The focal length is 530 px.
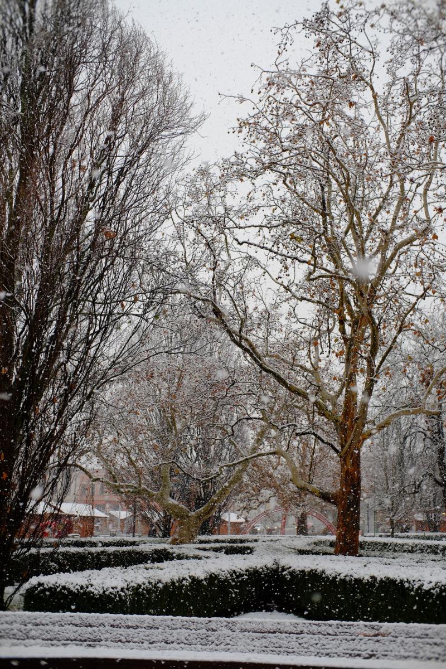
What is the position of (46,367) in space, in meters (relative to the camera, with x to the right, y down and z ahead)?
(-2.10, 0.39, 6.28)

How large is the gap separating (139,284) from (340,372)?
7433mm

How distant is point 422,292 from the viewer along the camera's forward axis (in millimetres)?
8375

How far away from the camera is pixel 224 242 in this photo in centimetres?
1019

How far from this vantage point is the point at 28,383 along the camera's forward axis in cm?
623

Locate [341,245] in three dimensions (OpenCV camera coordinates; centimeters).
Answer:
(228, -173, 1017)

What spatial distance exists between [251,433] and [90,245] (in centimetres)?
1685

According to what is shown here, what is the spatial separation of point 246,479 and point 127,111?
17497 millimetres

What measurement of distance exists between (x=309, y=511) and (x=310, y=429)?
15423 mm

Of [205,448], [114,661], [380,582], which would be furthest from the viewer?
[205,448]

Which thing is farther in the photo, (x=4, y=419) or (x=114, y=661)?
(x=4, y=419)

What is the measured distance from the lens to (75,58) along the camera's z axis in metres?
6.52

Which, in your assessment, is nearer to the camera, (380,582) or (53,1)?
(53,1)

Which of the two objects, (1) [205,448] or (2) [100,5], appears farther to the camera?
(1) [205,448]

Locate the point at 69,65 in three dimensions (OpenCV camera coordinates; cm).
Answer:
(-189, -331, 650)

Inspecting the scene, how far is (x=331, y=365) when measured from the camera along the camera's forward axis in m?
13.7

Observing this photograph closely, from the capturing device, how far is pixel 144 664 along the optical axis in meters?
4.71

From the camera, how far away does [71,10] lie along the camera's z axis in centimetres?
625

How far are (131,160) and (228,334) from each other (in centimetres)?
355

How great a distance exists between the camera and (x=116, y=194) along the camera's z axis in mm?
6996

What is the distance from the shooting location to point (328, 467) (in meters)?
23.5

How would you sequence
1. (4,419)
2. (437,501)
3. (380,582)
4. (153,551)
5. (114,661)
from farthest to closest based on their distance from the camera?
(437,501) > (153,551) > (380,582) > (4,419) > (114,661)

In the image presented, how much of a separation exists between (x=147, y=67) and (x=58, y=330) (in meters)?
3.98
